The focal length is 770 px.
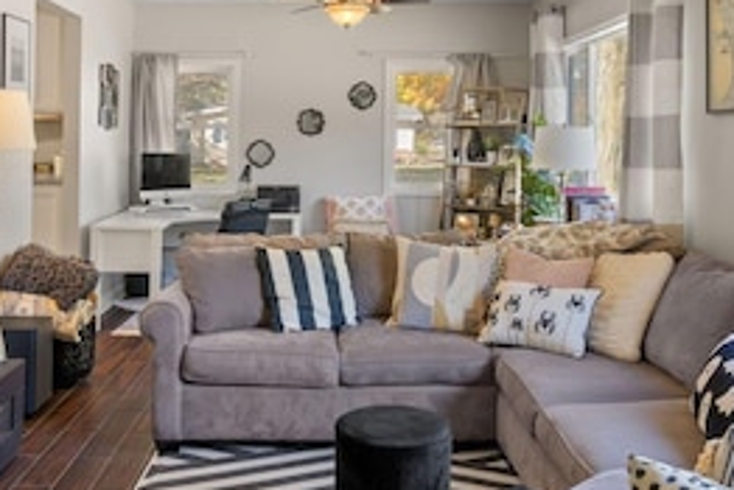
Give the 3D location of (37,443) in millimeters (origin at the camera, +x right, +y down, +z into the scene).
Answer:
(-1451, 861, 3437)

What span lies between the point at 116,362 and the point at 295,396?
181 centimetres

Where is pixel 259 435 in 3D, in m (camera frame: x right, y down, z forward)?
(-0.47, 0.80, 3.38)

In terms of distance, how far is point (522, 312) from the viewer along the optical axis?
3372 millimetres

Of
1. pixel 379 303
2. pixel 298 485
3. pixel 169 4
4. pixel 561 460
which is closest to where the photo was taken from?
pixel 561 460

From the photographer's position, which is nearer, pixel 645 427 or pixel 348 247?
pixel 645 427

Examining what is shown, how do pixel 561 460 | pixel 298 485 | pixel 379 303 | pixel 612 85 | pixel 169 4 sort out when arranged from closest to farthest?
pixel 561 460, pixel 298 485, pixel 379 303, pixel 612 85, pixel 169 4

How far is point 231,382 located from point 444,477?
122cm

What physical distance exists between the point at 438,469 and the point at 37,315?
2510 mm

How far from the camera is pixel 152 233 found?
561 centimetres

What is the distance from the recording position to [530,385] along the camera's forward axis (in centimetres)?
292

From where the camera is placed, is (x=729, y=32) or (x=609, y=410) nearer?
(x=609, y=410)

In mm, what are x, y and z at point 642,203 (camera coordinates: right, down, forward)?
(1442, -233, 4094)

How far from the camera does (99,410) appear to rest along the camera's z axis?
3871 millimetres

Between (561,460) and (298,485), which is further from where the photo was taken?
(298,485)

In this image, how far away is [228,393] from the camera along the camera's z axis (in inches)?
132

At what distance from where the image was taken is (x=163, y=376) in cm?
330

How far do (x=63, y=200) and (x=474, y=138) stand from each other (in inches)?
128

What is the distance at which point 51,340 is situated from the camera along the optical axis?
3.87 m

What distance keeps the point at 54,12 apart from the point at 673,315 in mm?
4247

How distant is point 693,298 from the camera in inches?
118

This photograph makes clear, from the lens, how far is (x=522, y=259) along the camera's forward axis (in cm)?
358

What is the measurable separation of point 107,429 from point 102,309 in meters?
2.43
